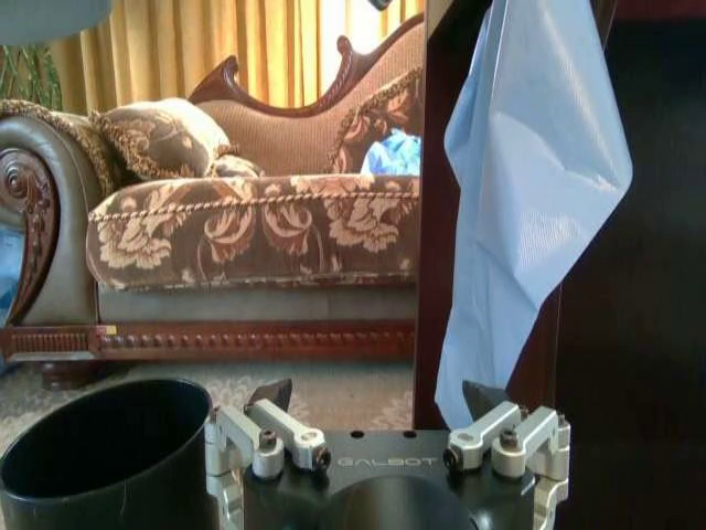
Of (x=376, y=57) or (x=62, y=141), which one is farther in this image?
(x=376, y=57)

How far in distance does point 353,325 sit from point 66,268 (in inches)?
32.41

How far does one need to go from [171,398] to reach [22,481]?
0.182 m

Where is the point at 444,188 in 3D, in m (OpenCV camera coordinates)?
(0.162, -0.117, 0.664)

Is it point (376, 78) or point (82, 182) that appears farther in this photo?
point (376, 78)

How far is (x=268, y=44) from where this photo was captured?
240.3 cm

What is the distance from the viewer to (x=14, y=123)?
0.942m

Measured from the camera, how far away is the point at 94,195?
3.292 ft

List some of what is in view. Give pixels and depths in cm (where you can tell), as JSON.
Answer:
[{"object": "trash bin", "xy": [106, 453], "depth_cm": 53.4}, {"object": "sofa", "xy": [243, 221], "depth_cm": 94.8}, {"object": "garbage bag", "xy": [530, 177]}]

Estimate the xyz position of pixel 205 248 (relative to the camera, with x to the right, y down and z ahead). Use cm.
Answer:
(-39.9, -4.6, 94.6)

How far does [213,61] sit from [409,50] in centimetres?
137.0

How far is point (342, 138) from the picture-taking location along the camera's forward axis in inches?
61.34

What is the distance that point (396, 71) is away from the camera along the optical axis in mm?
1824

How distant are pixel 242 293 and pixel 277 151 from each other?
2.906 feet

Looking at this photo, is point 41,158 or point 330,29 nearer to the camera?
point 41,158

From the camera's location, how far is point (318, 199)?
96.2 centimetres

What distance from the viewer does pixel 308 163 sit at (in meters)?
1.743

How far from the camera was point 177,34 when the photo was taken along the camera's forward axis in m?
2.360
